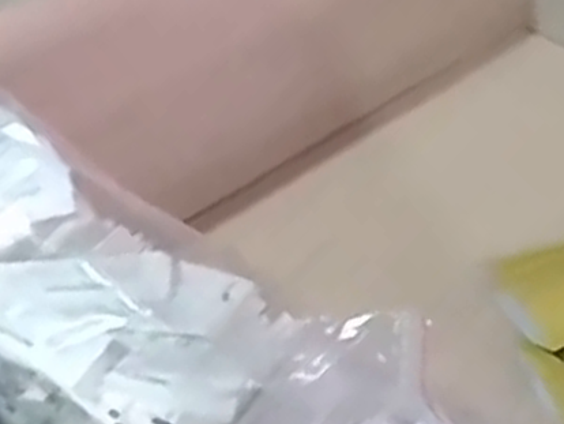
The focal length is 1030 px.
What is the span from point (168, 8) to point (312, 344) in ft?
1.130

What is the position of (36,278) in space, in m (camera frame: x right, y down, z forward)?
(-0.116, 0.032, 0.498)

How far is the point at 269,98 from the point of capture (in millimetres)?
796

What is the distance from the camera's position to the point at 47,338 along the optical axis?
46.2cm

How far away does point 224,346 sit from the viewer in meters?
0.463

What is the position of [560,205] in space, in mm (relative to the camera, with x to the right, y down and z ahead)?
(244, -6, 887)

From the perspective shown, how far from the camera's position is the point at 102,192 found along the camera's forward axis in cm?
54.1

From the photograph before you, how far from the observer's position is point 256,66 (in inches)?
30.62

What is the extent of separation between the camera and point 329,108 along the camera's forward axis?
81.5 centimetres

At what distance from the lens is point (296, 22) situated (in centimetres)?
76.1

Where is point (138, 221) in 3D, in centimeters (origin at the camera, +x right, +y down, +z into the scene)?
(-7.3, 0.5, 53.7)

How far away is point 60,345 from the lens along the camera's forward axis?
46.0 centimetres

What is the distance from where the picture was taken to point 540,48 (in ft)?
2.741
